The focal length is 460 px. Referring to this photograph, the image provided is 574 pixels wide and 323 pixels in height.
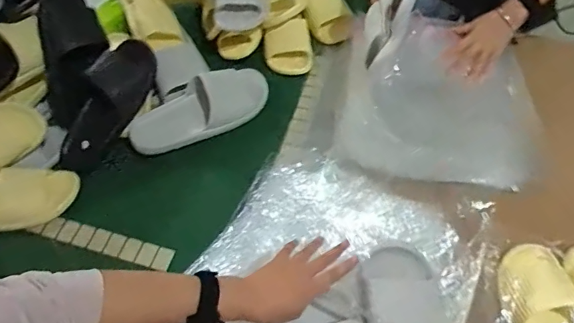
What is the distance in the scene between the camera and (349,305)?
22.24 inches

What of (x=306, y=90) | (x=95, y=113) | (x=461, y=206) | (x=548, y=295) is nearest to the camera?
(x=548, y=295)

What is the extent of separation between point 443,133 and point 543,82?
0.381 metres

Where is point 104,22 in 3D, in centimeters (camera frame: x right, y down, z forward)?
(-39.1, -29.8, 97.7)

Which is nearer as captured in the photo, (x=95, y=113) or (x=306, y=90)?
(x=95, y=113)

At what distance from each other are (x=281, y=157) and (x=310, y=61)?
24.3 cm

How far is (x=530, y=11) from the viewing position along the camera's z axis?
86.9 cm

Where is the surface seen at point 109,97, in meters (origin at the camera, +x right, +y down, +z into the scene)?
(-0.328, -0.118, 0.842)

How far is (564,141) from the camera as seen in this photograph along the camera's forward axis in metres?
1.013

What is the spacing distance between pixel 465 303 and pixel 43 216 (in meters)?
0.689

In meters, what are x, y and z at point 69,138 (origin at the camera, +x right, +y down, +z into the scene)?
(-0.402, -0.043, 0.843)

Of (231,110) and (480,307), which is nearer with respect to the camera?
(480,307)

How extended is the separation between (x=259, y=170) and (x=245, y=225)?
0.374 feet

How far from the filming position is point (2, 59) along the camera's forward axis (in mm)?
820

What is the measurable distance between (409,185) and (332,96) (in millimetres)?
250

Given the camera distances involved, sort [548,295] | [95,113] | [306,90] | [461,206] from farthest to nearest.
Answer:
1. [306,90]
2. [95,113]
3. [461,206]
4. [548,295]

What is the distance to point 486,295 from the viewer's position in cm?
69.2

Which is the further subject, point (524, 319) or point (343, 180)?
point (343, 180)

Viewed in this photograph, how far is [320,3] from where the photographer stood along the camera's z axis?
0.974m

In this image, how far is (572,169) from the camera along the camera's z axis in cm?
98.8

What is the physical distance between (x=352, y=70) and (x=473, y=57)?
244mm

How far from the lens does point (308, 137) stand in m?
0.875

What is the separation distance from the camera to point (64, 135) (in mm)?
855
